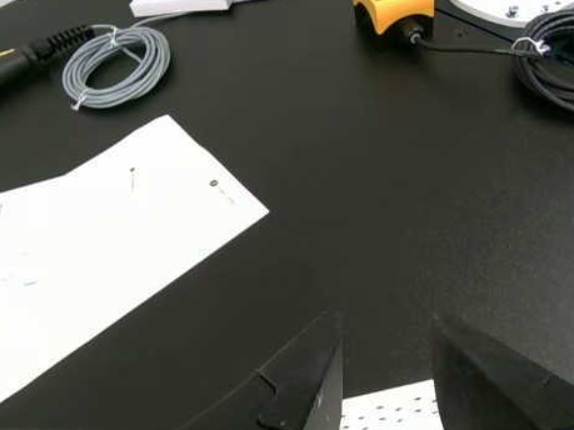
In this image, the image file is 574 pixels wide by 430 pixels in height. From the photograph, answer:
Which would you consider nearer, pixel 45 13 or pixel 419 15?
pixel 419 15

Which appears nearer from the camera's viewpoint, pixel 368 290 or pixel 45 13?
pixel 368 290

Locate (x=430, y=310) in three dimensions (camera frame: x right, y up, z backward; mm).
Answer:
(111, -74, -363)

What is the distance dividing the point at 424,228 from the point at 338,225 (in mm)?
76

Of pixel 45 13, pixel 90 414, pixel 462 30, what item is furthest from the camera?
pixel 45 13

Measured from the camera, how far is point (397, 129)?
496mm

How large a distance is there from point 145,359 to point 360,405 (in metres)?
0.175

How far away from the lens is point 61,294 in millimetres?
453

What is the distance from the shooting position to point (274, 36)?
0.648 meters

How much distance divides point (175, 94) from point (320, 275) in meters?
0.324

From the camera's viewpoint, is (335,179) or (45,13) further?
(45,13)

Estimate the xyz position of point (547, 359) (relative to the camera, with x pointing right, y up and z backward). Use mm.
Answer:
(183, -102, -320)

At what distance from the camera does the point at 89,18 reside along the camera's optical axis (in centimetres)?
77.8

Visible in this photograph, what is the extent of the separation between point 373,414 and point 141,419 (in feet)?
0.557

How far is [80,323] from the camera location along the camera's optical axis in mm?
428

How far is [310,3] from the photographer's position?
68.4 centimetres

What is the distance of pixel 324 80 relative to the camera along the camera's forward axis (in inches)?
22.44

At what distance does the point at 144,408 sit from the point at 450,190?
31.1cm

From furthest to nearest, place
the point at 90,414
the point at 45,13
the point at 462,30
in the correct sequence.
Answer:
the point at 45,13, the point at 462,30, the point at 90,414

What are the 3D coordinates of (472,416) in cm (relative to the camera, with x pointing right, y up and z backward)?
(3.1, -3.3, -7.6)

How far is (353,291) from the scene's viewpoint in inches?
15.31

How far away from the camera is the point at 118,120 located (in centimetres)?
59.9

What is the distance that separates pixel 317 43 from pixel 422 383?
44.4 centimetres
